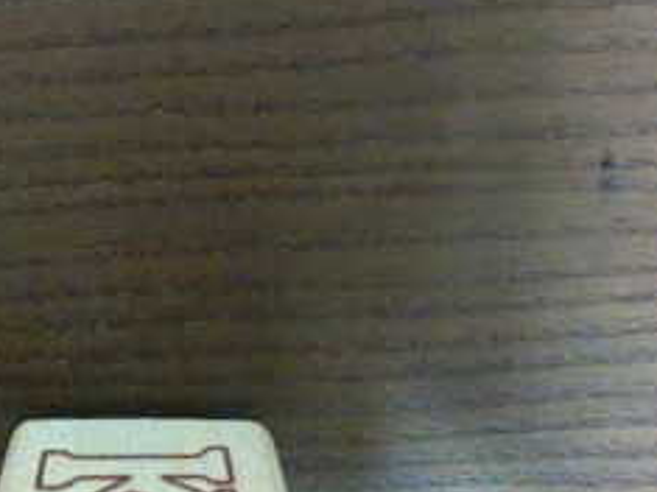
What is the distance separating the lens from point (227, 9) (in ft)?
0.335

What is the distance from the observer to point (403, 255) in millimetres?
109

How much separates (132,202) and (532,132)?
0.151 feet

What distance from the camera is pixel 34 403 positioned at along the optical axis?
0.339 feet

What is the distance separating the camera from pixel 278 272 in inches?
4.21

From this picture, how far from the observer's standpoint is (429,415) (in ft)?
0.369

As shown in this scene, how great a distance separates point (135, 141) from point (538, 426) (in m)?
0.058

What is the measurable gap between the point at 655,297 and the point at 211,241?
0.170 ft

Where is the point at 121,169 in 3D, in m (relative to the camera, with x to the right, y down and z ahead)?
(-0.024, -0.009, 0.102)

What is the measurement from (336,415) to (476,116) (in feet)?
0.125

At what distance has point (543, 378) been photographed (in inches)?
4.51

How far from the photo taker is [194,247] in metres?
0.105

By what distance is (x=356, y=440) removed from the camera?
4.38 inches

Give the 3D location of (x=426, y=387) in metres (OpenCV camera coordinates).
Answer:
(0.011, 0.017, 0.112)

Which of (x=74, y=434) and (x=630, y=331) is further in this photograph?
(x=630, y=331)

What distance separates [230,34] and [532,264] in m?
0.044

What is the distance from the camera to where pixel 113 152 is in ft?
0.333

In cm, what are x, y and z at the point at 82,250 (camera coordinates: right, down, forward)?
(-2.8, 0.0, 10.2)
